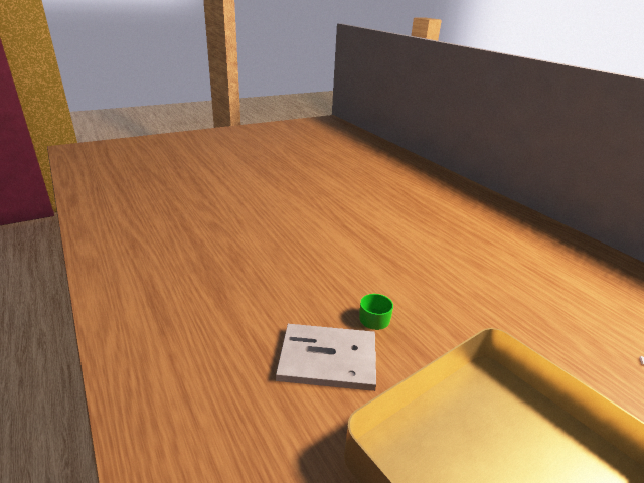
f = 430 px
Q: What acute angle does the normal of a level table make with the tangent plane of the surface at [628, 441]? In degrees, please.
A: ~0 degrees
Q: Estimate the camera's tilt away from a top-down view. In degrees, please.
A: ~59 degrees
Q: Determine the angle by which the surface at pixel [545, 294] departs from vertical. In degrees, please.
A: ~90 degrees
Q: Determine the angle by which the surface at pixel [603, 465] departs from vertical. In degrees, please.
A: ~90 degrees
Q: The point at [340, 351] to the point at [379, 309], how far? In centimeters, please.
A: ~14.1 cm
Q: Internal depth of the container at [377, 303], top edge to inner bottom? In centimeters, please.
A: ~3.2 cm
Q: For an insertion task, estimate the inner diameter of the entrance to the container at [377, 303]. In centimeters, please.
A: ~5.4 cm
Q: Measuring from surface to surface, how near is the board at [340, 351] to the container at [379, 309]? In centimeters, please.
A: ~1.9 cm
